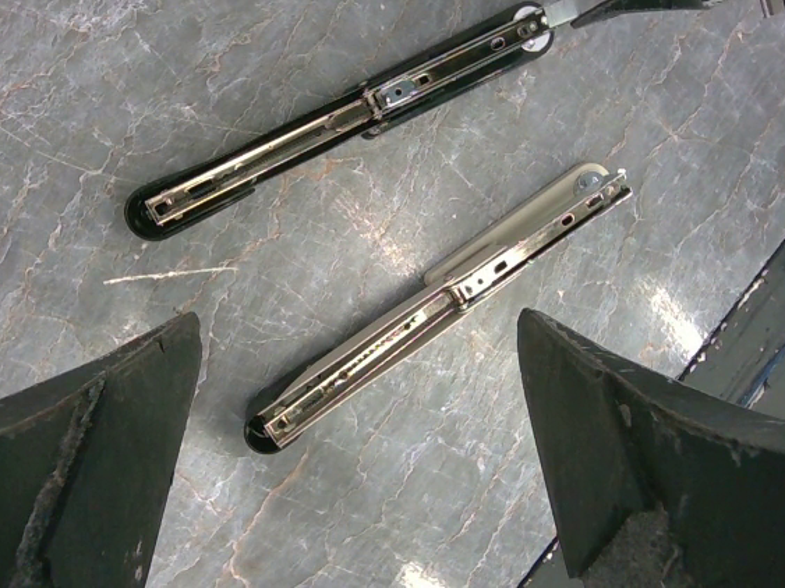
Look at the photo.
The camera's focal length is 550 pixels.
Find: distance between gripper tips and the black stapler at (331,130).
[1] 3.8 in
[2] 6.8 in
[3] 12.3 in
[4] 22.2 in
2
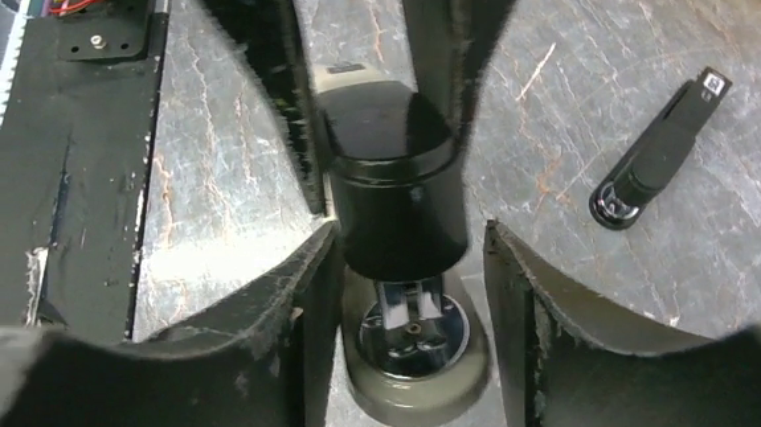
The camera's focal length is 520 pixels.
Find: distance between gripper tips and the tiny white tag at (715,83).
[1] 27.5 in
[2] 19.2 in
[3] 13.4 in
3
